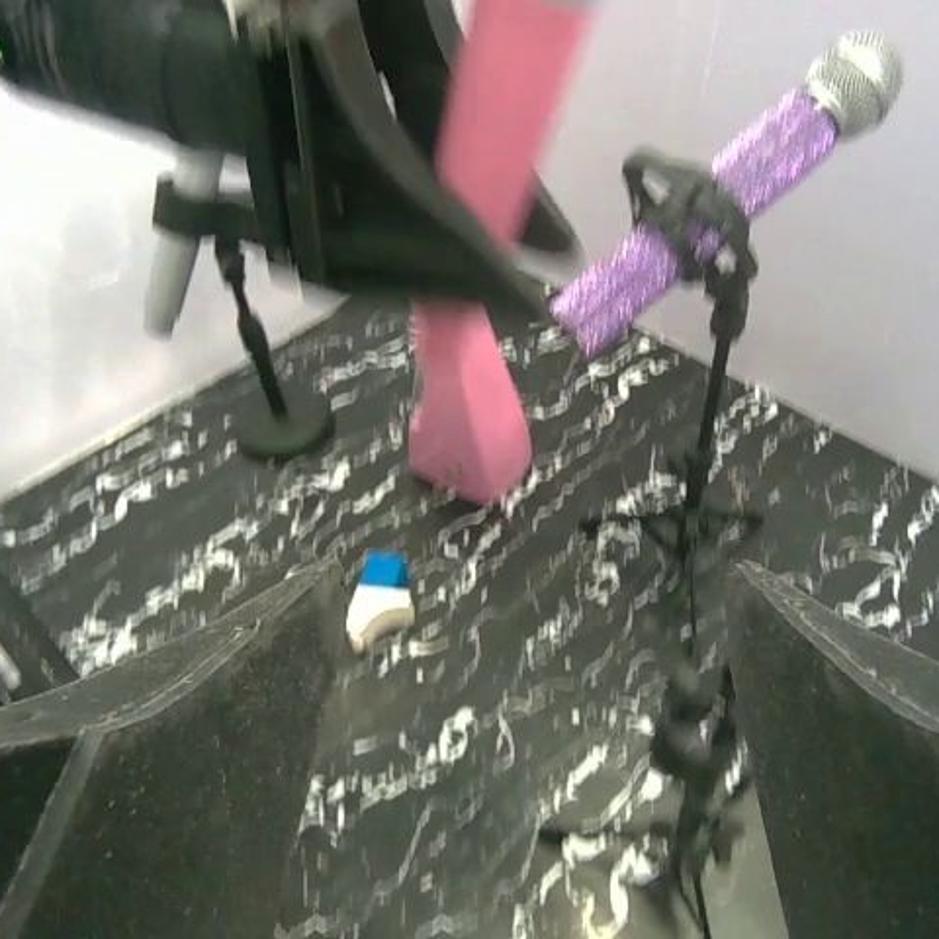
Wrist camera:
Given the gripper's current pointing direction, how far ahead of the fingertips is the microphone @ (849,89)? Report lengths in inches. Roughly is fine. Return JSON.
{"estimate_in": 14}
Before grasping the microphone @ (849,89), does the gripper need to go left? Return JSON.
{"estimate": false}
